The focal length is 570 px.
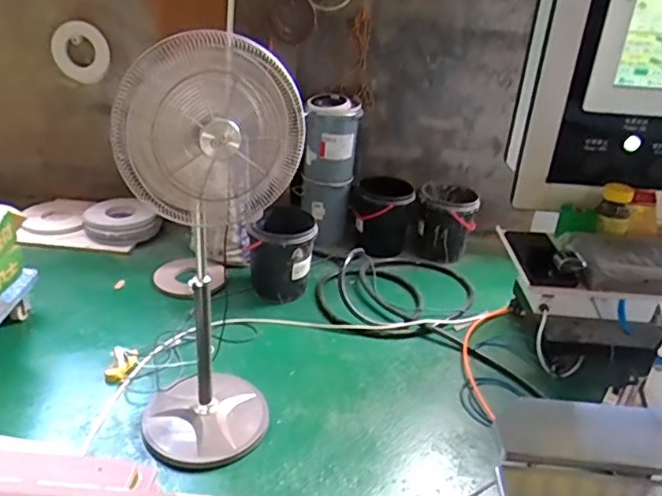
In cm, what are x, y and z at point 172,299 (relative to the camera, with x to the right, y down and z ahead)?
(-79.2, 25.9, 283.3)

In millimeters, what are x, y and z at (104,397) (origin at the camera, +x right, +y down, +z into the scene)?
(-895, 590, 2232)

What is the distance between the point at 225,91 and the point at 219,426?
3.902 ft

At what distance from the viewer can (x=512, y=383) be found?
2691 mm

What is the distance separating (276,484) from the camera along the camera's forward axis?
1973 mm

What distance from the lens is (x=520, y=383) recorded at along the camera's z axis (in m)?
2.711

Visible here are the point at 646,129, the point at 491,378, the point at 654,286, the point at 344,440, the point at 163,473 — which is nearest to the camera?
the point at 654,286

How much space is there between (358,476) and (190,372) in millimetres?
859

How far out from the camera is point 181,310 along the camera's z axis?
8.991ft

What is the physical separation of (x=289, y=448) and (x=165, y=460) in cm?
44.8

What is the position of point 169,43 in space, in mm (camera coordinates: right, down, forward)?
(-433, -547, 1513)

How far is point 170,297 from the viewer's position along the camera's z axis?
2.864m

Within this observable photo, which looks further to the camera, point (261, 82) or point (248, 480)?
point (248, 480)

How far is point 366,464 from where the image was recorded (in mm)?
2055

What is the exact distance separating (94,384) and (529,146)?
1995mm

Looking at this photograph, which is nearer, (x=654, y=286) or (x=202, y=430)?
(x=654, y=286)

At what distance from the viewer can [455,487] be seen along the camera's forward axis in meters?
1.999

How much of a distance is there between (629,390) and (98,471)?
2152 mm

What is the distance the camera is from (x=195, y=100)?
1.409m

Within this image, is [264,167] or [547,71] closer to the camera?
[547,71]

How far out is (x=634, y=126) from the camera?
40.79 inches

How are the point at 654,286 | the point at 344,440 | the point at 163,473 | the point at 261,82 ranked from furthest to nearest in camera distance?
the point at 344,440, the point at 163,473, the point at 261,82, the point at 654,286

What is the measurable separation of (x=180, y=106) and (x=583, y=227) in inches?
38.10
